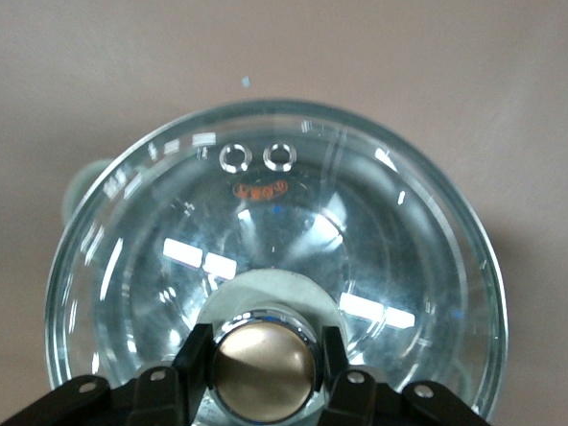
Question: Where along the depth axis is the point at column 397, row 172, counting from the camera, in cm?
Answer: It's about 17 cm away.

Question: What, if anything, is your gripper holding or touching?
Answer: The gripper's fingers appear to be closed around the knob of the glass lid.

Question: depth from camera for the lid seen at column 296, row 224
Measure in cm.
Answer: The lid seen at column 296, row 224 sits about 19 cm away.

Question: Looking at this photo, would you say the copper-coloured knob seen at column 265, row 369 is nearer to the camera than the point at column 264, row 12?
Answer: yes

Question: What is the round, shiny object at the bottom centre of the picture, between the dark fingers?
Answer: It is the metallic, bronze-coloured knob of the glass lid.

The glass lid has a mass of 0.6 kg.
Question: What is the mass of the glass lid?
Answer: The glass lid has a mass of 0.6 kg.

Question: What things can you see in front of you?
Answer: I can see a clear glass lid with a metallic knob on a plain beige-brown surface, with dark gripper fingers at the bottom.

